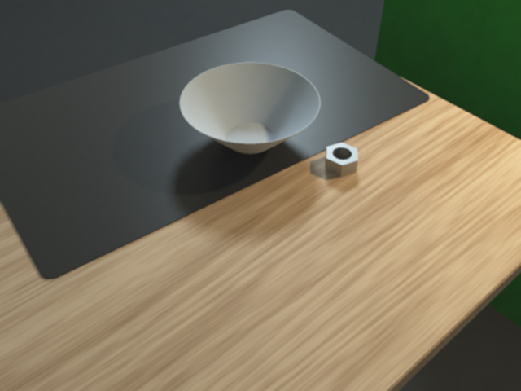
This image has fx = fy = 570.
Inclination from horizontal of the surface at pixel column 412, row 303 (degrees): 0
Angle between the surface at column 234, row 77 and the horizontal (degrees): 49
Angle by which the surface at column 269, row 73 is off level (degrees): 50
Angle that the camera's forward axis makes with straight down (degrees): 46
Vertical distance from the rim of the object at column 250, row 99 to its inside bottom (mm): 61
